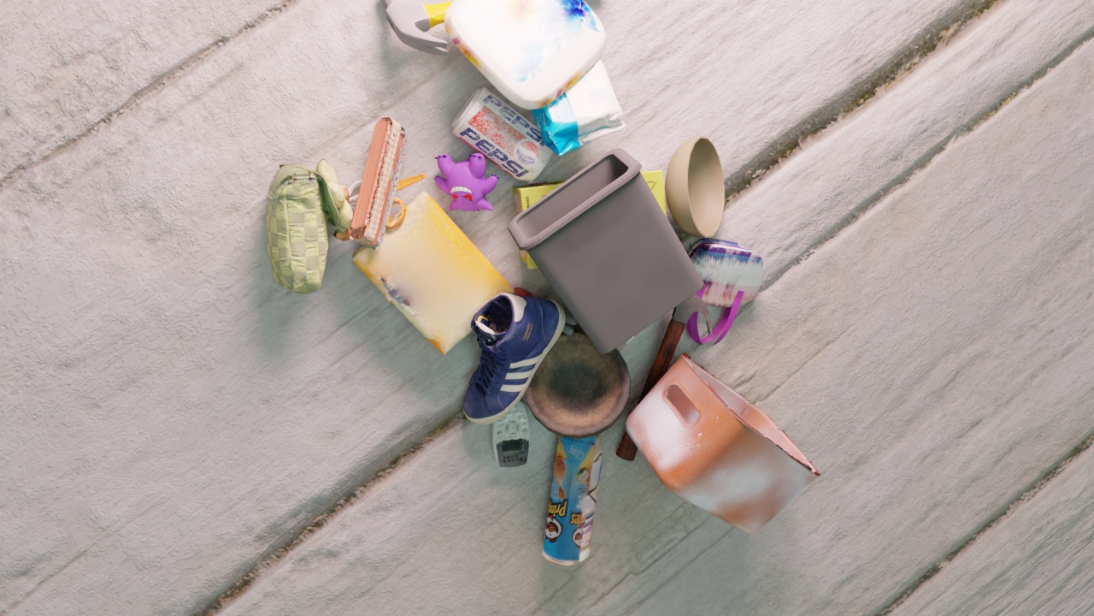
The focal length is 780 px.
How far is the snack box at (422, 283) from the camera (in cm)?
114.2
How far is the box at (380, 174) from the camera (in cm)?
107.8
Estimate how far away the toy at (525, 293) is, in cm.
120.3
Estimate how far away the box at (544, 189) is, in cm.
117.6
